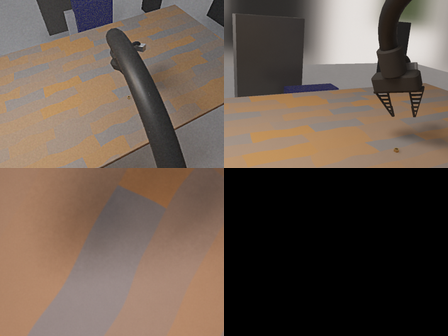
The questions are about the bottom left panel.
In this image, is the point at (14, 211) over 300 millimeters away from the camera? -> No.
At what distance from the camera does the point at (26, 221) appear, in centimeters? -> 18.2 centimeters.
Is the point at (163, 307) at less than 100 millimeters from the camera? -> No.
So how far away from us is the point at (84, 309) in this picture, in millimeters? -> 189 millimeters.
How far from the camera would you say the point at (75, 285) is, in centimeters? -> 18.7 centimeters.
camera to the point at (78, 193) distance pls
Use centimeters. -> 18.5 centimeters.
